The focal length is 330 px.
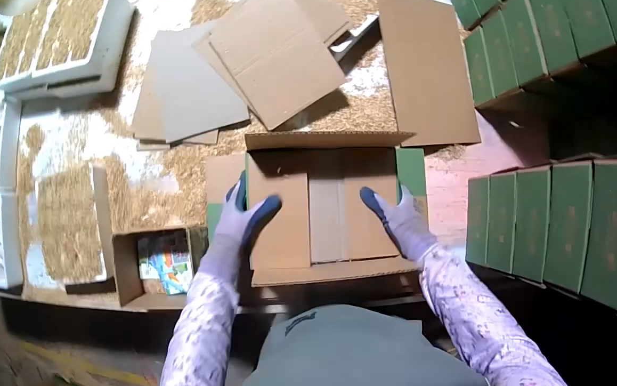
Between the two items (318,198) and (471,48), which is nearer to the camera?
(318,198)

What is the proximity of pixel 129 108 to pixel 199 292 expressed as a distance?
18.53 inches

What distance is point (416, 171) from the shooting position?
0.640m

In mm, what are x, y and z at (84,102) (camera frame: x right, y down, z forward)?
(-542, -227, 637)

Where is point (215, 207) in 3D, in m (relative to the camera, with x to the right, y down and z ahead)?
(-0.170, 0.025, 0.585)

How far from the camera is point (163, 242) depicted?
606 millimetres

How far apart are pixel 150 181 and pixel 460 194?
2.249 feet

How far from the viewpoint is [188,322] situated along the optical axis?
1.265 feet

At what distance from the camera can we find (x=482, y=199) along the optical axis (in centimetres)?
63.7

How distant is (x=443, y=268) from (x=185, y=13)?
760 mm

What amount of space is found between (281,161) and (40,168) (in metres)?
0.632

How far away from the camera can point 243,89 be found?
621mm

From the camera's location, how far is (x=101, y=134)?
63.3cm

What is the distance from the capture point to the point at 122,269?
523mm

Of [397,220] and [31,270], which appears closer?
[397,220]

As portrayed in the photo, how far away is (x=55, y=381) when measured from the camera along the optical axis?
1.182 meters

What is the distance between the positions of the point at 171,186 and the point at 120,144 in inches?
6.38

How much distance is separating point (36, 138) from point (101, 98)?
21.5 cm

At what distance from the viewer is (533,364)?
0.256 m

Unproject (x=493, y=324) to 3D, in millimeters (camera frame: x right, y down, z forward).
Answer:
(233, 163, 342)

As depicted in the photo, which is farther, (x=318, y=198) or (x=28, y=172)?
(x=28, y=172)
